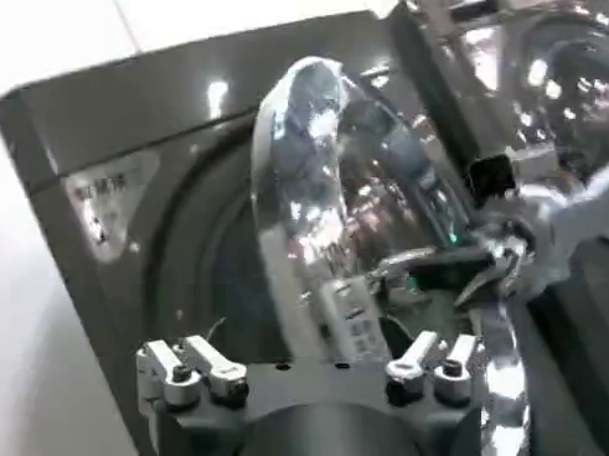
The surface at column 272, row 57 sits 64 cm from the camera.
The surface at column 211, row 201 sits 57 cm from the camera.
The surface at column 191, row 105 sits 58 cm from the camera.
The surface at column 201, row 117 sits 58 cm from the camera.
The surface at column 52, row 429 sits 106 cm from the camera.
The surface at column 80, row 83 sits 53 cm from the camera.
